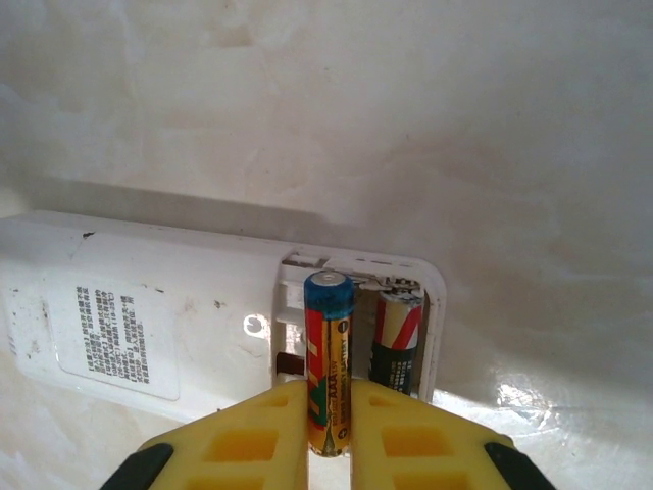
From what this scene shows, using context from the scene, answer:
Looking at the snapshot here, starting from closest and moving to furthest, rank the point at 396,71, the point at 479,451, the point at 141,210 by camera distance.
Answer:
the point at 479,451 < the point at 396,71 < the point at 141,210

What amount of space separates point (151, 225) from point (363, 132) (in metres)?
0.064

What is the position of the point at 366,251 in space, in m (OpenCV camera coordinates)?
(0.009, 0.001, 0.095)

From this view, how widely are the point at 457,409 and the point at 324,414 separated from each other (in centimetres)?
3.5

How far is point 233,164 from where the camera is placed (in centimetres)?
10.1

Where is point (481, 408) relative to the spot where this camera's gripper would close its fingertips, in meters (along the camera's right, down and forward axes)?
(0.036, 0.003, 0.002)

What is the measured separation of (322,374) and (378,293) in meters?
0.020

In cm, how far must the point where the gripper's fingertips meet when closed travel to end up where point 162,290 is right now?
4.7

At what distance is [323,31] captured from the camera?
8.6cm

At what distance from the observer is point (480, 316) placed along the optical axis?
0.296 ft

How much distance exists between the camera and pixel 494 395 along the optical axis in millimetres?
94

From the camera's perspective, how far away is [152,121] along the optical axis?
0.345 ft

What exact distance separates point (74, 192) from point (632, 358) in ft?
0.492

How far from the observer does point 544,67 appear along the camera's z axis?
75 millimetres

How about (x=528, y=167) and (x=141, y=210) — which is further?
(x=141, y=210)

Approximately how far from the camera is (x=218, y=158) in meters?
0.102

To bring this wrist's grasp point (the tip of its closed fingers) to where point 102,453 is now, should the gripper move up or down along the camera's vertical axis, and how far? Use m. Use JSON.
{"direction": "down", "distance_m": 0.041}

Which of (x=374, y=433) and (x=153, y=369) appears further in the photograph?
(x=153, y=369)

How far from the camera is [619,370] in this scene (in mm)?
84

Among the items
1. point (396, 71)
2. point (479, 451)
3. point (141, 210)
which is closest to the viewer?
point (479, 451)

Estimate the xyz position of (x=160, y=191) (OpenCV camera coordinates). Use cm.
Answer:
(-4.6, -1.6, 11.0)

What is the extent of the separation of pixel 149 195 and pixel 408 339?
0.080 meters

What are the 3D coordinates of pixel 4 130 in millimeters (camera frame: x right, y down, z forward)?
(-100, -37, 123)

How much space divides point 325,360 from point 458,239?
39mm

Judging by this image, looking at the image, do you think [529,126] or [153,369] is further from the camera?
[153,369]

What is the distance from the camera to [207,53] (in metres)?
0.095

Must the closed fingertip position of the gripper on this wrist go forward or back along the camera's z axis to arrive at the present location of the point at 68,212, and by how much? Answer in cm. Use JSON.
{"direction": "forward", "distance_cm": 3.0}
